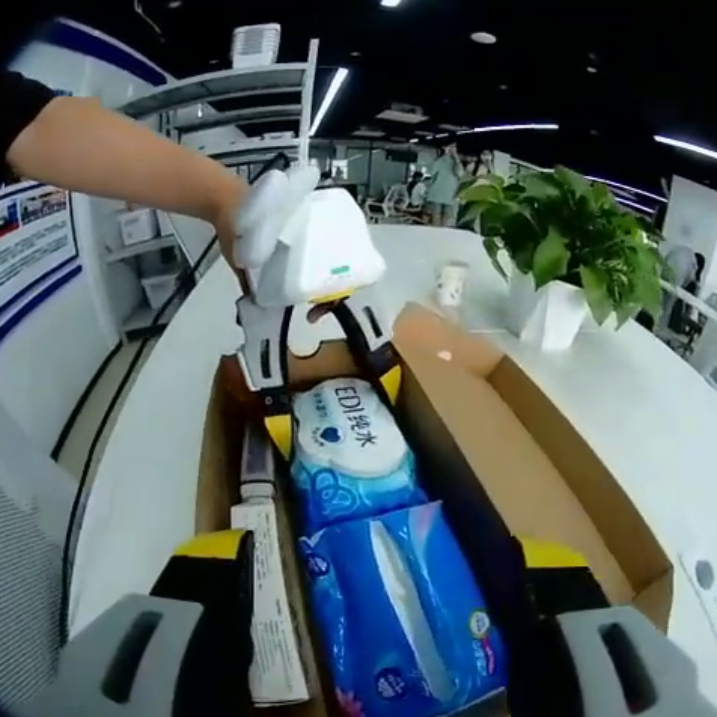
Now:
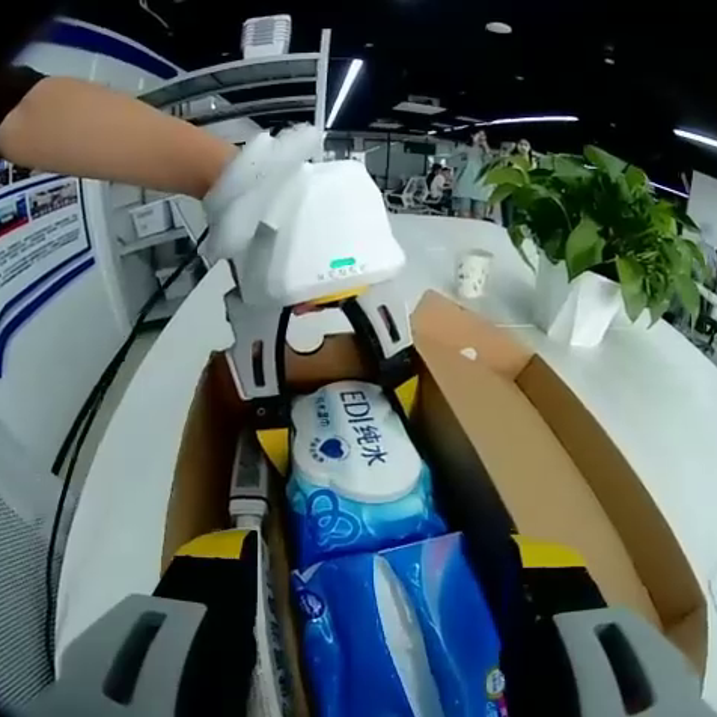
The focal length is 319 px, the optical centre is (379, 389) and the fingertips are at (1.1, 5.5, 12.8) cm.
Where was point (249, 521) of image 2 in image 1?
[258, 502]
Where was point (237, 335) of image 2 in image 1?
[247, 335]
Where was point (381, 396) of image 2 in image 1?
[370, 390]
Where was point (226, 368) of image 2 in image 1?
[237, 365]
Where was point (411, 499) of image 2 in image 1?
[399, 474]
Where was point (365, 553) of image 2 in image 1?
[362, 519]
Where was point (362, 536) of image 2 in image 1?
[359, 506]
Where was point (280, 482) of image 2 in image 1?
[285, 466]
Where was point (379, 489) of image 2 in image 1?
[371, 466]
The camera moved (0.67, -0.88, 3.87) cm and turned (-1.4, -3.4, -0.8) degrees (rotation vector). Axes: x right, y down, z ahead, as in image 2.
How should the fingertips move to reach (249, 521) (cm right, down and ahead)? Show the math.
Same point in image 1: (258, 502)
Lens distortion: too large to triangulate
Depth ≈ 18.0 cm
Right of the camera ≈ -8.4 cm
Down from the camera ≈ 8.5 cm
Offset = (right, down, depth) − fingertips = (-8.4, 8.5, 18.0) − (1.1, 5.5, 12.8) = (-9.5, 3.0, 5.2) cm
Between the fingers? no
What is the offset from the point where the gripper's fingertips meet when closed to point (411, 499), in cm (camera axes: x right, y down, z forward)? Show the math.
Same point in image 1: (399, 474)
Lens distortion: too large to triangulate
Depth ≈ 16.8 cm
Right of the camera ≈ 1.8 cm
Down from the camera ≈ 6.0 cm
Offset = (right, down, depth) − fingertips = (1.8, 6.0, 16.8) − (1.1, 5.5, 12.8) = (0.7, 0.5, 4.0) cm
Between the fingers? no
